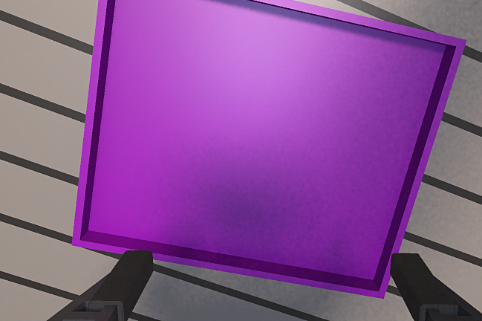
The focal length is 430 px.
1. How far does the hand have to reach forward to get level with point [397, 192]?
13.6cm
2. gripper axis vs the tray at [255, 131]: inside 4.6cm?
Yes
3. Is the pointing axis of your fingers within 4cm of point [397, 192]?
No
4. How much further along its pointing direction must the tool tip go to reach the level of the tray?
13.1cm
